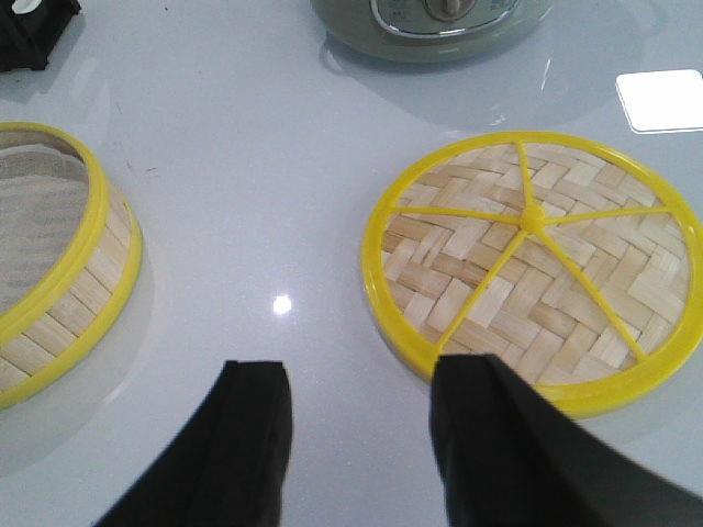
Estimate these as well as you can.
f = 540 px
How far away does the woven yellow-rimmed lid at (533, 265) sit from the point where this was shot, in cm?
33.0 centimeters, roughly.
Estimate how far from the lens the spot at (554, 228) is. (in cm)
That's 34.1 centimeters.
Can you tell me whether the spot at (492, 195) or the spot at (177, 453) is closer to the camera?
The spot at (177, 453) is closest.
